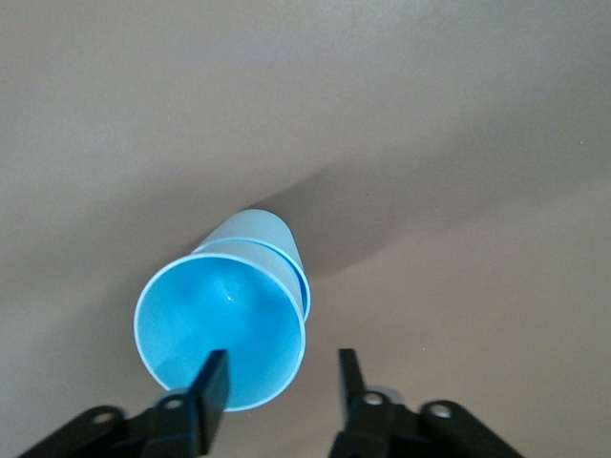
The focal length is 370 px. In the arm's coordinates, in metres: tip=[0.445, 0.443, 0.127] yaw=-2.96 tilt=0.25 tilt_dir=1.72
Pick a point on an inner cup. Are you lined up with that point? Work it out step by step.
Inner cup: at (229, 324)
Going straight down, the gripper lands at: (292, 250)
Offset right in the picture ≈ -0.039 m
Offset up in the picture ≈ -0.026 m
Picture right, in the arm's axes = (cos(yaw), sin(yaw)) = (cos(-2.96), sin(-2.96)) = (-0.984, -0.181)
Picture up, in the arm's axes = (-sin(yaw), cos(yaw)) = (0.181, -0.984)
Move = offset right × picture right + offset up × picture up = -0.039 × (-0.984, -0.181) + (-0.026) × (0.181, -0.984) = (0.034, 0.033) m
Goal = tip + move = (0.445, 0.443) + (0.034, 0.033) = (0.479, 0.476) m
Length of the move = √(0.034² + 0.033²) = 0.047 m
Lined up (within 0.02 m)? 0.047 ≥ 0.02, so no
